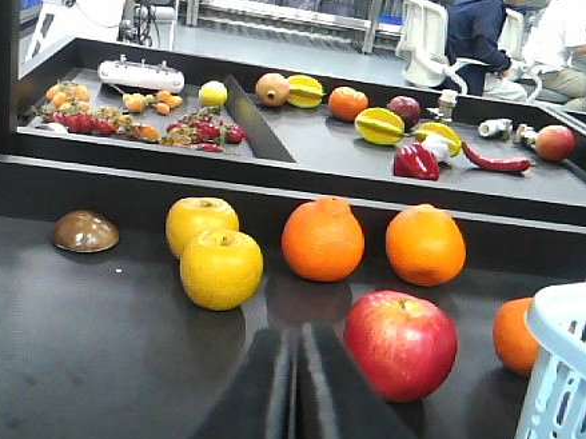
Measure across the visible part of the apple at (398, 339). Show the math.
True size ≈ 9.6 cm
Opposite edges: (359, 300), (441, 382)
Apparent size = √((441 − 359)² + (382 − 300)²) = 116 px
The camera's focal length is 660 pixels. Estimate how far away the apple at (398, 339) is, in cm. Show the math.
Depth = focal length × true size ÷ apparent size = 660 × 9.6 ÷ 116 = 54.6 cm
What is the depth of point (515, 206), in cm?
97.1
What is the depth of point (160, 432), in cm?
48.9
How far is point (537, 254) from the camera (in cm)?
88.4
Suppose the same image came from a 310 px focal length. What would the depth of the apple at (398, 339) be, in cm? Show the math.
Depth = focal length × true size ÷ apparent size = 310 × 9.6 ÷ 116 = 25.7 cm
